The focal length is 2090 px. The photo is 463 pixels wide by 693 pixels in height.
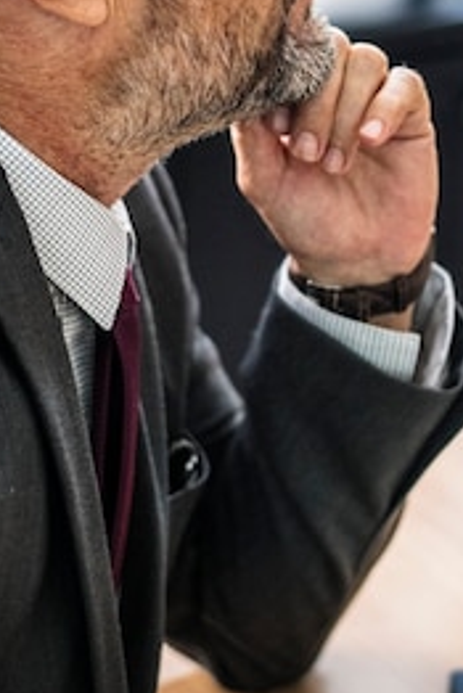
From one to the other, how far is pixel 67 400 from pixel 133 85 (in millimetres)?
193

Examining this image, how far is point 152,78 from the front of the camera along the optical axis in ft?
3.94

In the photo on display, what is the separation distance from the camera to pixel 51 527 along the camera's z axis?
113 centimetres

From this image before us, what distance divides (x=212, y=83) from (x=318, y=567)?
1.08 feet

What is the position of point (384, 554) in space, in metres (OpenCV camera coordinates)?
(0.11, 0.15, 1.47)

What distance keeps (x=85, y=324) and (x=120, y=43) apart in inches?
6.8

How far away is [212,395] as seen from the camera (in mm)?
1464

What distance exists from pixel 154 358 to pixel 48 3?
0.89 ft

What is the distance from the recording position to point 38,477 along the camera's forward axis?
1.11 meters

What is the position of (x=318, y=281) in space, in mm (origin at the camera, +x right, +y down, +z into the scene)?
(59, -44, 1408)

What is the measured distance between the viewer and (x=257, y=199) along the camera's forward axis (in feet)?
4.69

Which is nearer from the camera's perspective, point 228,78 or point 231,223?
point 228,78

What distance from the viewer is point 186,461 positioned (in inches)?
55.8

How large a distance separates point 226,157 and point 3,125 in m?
1.10

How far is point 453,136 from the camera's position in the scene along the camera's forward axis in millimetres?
2475

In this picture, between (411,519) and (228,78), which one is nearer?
(228,78)

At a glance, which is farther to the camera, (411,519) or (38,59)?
(411,519)

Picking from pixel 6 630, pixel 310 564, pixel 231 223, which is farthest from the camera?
pixel 231 223

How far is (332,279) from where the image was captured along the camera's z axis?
1403mm

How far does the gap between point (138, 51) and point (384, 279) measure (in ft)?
0.95

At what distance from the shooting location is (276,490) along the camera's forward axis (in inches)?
54.7

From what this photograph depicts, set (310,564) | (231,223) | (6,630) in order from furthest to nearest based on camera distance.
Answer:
(231,223)
(310,564)
(6,630)

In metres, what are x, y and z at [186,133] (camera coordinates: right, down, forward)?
(-0.03, -0.13, 1.24)
